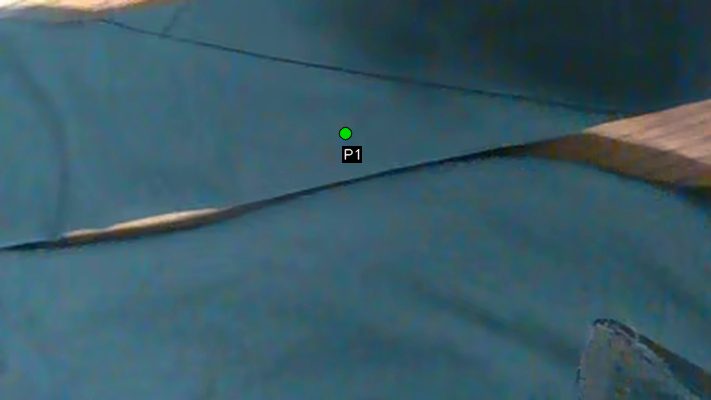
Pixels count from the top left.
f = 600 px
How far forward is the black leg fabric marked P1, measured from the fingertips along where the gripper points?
approx. 128 millimetres
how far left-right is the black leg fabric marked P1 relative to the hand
21 millimetres right
